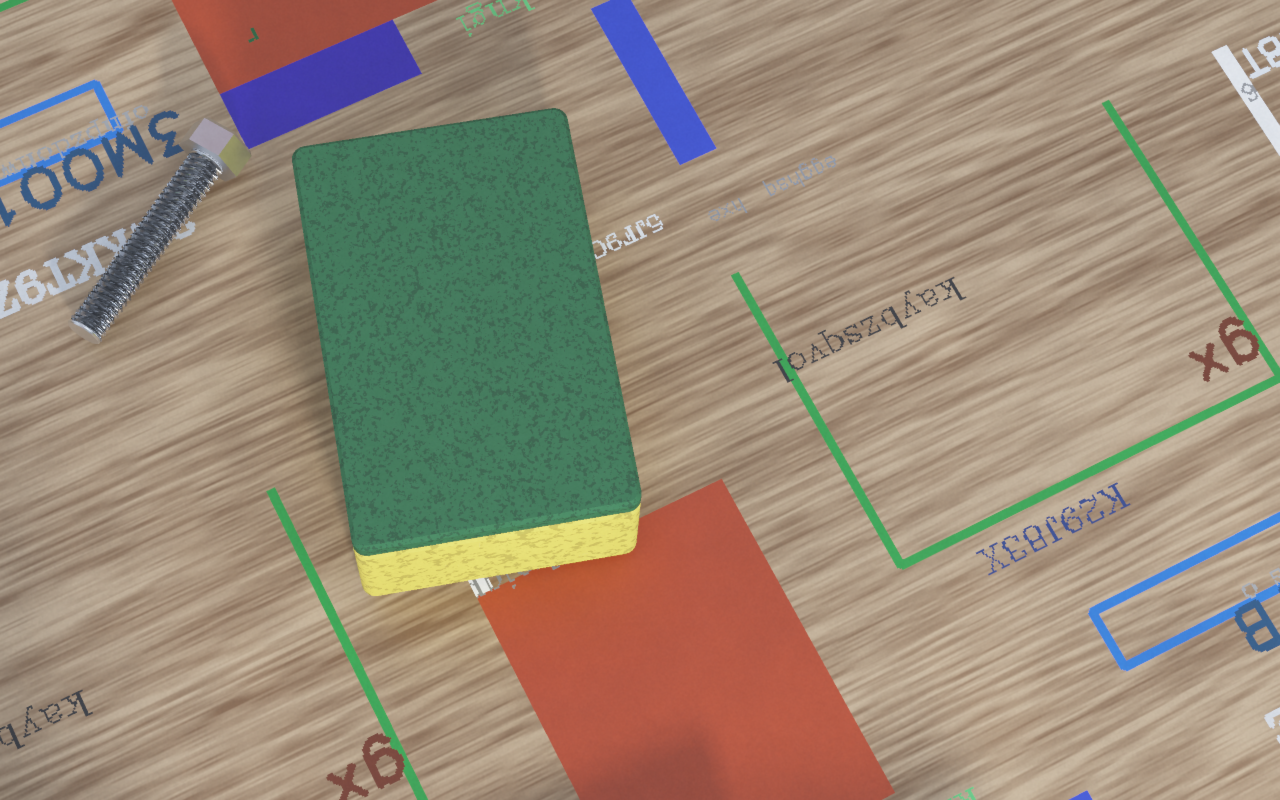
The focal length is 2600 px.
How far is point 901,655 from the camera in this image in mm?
641

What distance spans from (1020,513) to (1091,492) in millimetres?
19

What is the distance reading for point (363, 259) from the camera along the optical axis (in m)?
0.63

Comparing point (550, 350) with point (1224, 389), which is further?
point (1224, 389)

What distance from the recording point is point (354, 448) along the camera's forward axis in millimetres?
613

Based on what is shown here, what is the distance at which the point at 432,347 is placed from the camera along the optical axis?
2.041ft

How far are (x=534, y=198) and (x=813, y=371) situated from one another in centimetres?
8.7

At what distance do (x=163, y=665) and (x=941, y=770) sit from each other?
19.1cm

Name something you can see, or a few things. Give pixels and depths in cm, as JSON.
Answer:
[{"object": "sponge", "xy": [466, 352], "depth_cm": 62.2}]

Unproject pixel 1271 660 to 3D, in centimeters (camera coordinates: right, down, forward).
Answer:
(15.7, 6.5, 64.4)

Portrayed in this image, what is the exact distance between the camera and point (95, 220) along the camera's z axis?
2.214ft

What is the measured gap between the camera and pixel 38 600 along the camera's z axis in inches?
25.14

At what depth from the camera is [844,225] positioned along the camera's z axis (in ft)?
2.24

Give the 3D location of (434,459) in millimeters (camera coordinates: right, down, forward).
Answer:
(-48, 14, 612)

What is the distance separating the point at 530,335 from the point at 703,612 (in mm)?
82

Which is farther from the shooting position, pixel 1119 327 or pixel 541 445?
pixel 1119 327

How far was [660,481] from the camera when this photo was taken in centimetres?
65.5
